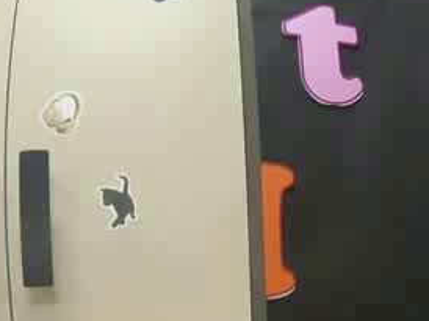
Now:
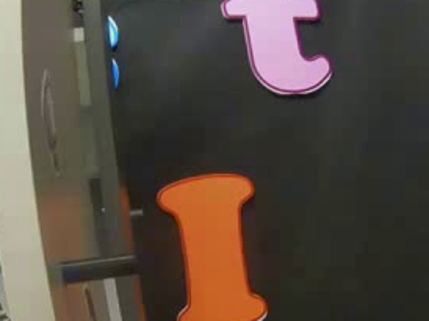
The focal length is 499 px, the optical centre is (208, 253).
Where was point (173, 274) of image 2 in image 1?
hidden
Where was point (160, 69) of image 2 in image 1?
hidden
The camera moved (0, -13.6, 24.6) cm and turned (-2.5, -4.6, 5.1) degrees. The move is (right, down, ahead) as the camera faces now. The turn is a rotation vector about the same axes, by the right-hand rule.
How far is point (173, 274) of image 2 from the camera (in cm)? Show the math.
Same point in image 1: hidden, so can't triangulate
Depth by eye ≈ 61.1 cm
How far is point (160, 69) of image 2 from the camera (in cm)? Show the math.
Same point in image 1: hidden, so can't triangulate
Depth by eye ≈ 60.2 cm
